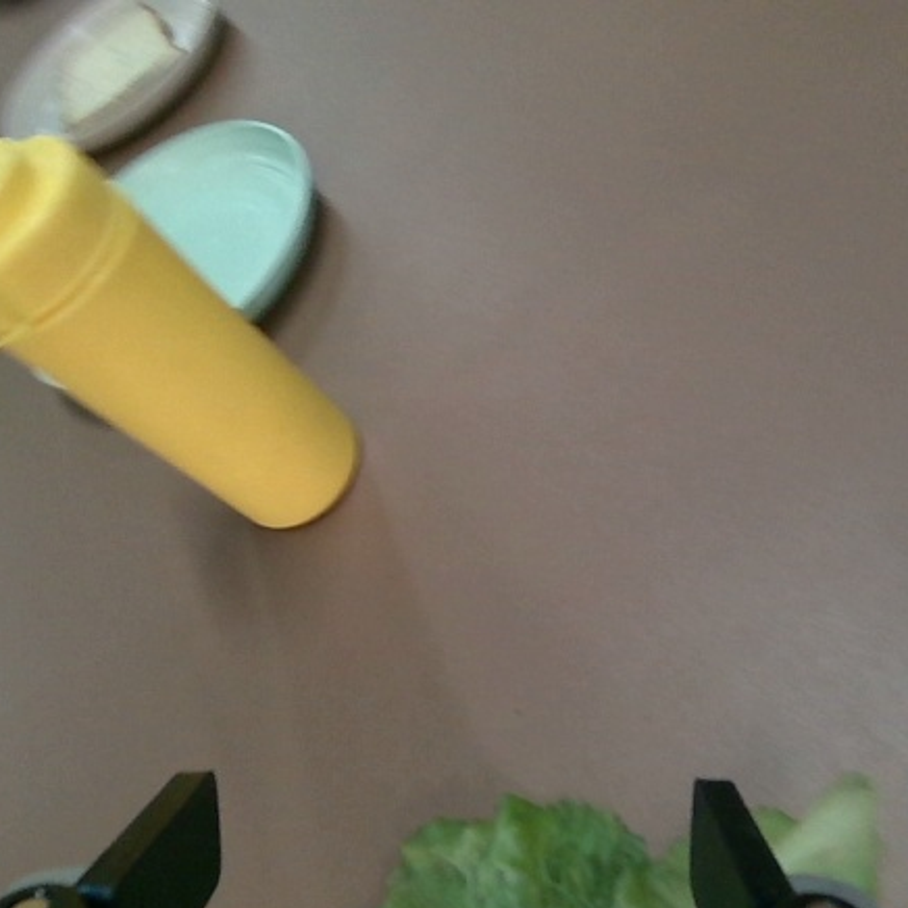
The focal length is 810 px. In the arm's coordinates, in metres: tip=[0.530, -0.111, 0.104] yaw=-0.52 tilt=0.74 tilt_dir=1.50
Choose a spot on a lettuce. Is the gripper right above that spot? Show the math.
Lettuce: pixel (536, 900)
Spot straight below the gripper: (598, 854)
Offset right in the picture ≈ -0.017 m
Offset up in the picture ≈ -0.012 m
Picture right, in the arm's axes = (cos(yaw), sin(yaw)) = (cos(-0.52), sin(-0.52)) = (0.868, -0.497)
Picture up, in the arm's axes = (-sin(yaw), cos(yaw)) = (0.497, 0.868)
Move = offset right · picture right + offset up · picture up = -0.017 · (0.868, -0.497) + (-0.012) · (0.497, 0.868) = (-0.021, -0.002) m
Goal = tip + move = (0.530, -0.111) + (-0.021, -0.002) = (0.509, -0.113) m
Distance to move = √((-0.021)² + (-0.002)²) = 0.021 m
Lined up (within 0.02 m)? 0.021 ≥ 0.02, so no
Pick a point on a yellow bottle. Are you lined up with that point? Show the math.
Yellow bottle: pixel (32, 244)
Spot straight below the gripper: (598, 854)
Offset right in the picture ≈ -0.108 m
Offset up in the picture ≈ 0.146 m
Picture right, in the arm's axes = (cos(yaw), sin(yaw)) = (cos(-0.52), sin(-0.52)) = (0.868, -0.497)
Picture up, in the arm's axes = (-sin(yaw), cos(yaw)) = (0.497, 0.868)
Move = offset right · picture right + offset up · picture up = -0.108 · (0.868, -0.497) + 0.146 · (0.497, 0.868) = (-0.021, 0.180) m
Goal = tip + move = (0.530, -0.111) + (-0.021, 0.180) = (0.509, 0.069) m
Distance to move = √((-0.021)² + 0.180²) = 0.181 m
Lined up (within 0.02 m)? 0.181 ≥ 0.02, so no
